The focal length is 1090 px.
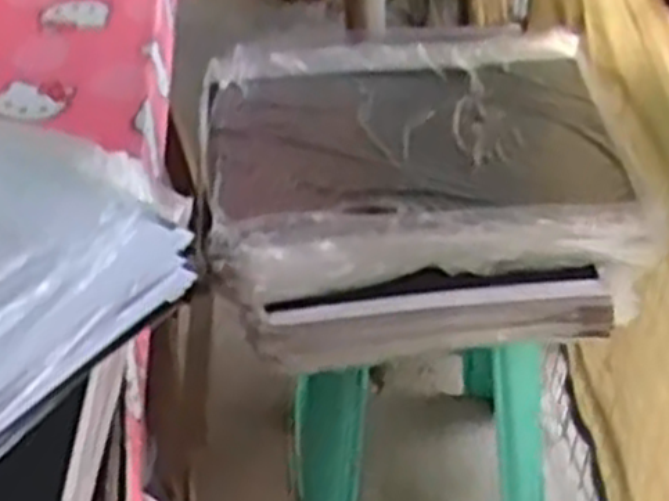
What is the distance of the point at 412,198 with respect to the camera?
1.302 m

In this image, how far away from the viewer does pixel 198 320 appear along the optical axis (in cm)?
184.7

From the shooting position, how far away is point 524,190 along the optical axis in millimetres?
1475

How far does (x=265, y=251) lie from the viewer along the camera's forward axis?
4.041 feet

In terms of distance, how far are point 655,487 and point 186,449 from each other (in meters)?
0.757

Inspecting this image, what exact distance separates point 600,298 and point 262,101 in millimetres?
532

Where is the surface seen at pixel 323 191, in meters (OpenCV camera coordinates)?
(-0.013, -0.072, 1.341)

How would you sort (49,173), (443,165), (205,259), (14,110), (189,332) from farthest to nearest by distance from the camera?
1. (189,332)
2. (443,165)
3. (205,259)
4. (14,110)
5. (49,173)

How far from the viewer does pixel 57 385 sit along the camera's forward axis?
644mm

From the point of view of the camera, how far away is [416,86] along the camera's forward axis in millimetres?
1531

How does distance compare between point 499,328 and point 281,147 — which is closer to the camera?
point 499,328

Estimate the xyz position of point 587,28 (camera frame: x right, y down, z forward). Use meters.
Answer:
(0.399, -0.349, 1.704)

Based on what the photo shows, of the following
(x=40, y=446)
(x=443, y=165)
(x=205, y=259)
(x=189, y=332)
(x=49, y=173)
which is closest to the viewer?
(x=40, y=446)

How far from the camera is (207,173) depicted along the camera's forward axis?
130.6 centimetres

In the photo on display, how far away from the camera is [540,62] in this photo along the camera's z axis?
1.668 meters

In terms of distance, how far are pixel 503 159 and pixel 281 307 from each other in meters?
0.419

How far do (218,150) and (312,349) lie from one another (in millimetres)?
313

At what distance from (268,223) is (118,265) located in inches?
22.91

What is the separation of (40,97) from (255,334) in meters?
0.345

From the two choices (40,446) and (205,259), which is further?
(205,259)

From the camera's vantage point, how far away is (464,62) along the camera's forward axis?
1.593 meters

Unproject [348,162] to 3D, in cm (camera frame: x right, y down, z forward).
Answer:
(1.8, -11.1, 139.1)

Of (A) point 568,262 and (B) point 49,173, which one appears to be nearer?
(B) point 49,173
